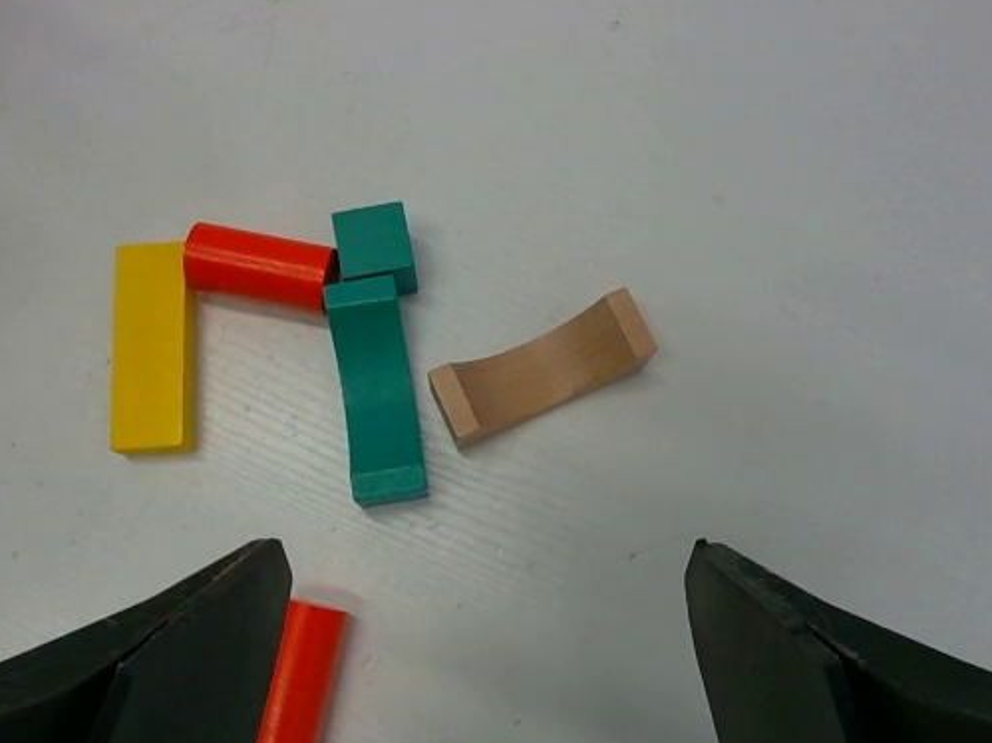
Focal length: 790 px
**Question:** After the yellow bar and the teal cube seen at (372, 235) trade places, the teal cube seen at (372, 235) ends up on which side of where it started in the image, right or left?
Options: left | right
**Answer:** left

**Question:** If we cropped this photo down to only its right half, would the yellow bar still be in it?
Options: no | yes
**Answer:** no

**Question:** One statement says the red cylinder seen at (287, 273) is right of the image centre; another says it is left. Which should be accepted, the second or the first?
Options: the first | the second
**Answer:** the second

